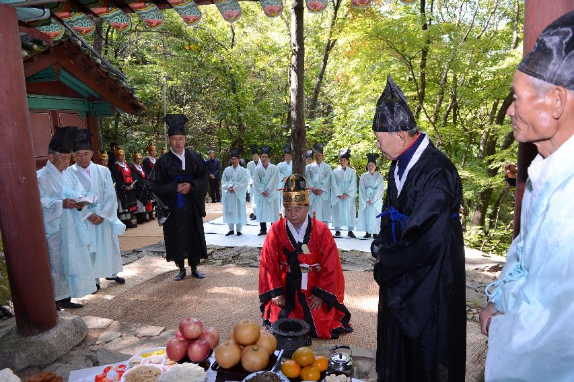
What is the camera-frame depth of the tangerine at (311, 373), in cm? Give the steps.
Edges: (299, 374), (320, 374)
True size across the line of sight ~ 14.8 cm
Size in the image = 320 - 299 = 21 px
Focal length ~ 380 px
Depth = focal length * true size / size in the image = 380 * 14.8 / 21 = 267.8 cm
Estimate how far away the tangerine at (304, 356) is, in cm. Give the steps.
Edges: (291, 356), (315, 356)
True size across the line of sight ~ 16.7 cm
Size in the image = 315 - 291 = 24 px
Depth = focal length * true size / size in the image = 380 * 16.7 / 24 = 264.4 cm
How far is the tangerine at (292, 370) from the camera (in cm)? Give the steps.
Edges: (281, 368), (301, 368)
True size across the line of sight ~ 13.9 cm
Size in the image = 301 - 281 = 20 px
Depth = focal length * true size / size in the image = 380 * 13.9 / 20 = 264.1 cm
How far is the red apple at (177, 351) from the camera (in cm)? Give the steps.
Edges: (176, 337), (176, 362)
True size across the line of sight ~ 18.7 cm
Size in the image = 362 - 337 = 25 px
Depth = focal length * true size / size in the image = 380 * 18.7 / 25 = 284.2 cm
